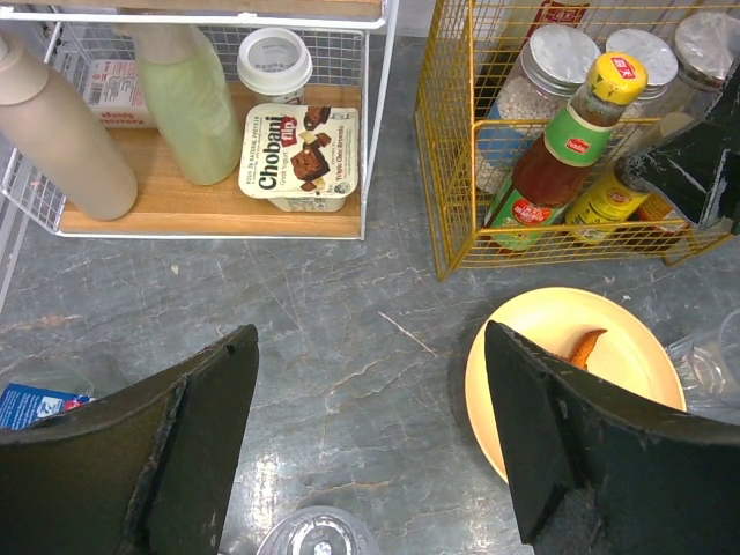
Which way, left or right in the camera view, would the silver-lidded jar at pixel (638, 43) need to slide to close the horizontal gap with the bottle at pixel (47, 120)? Left.
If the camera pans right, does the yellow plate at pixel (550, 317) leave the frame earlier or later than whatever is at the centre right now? Later.
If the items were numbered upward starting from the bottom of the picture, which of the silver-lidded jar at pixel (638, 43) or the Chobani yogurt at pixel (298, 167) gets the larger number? The silver-lidded jar.
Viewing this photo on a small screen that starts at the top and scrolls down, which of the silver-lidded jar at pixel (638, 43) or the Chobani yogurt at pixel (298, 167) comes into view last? The Chobani yogurt.
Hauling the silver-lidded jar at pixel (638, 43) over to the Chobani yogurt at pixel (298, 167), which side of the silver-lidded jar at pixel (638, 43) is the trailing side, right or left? Right.
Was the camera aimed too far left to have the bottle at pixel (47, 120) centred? No.
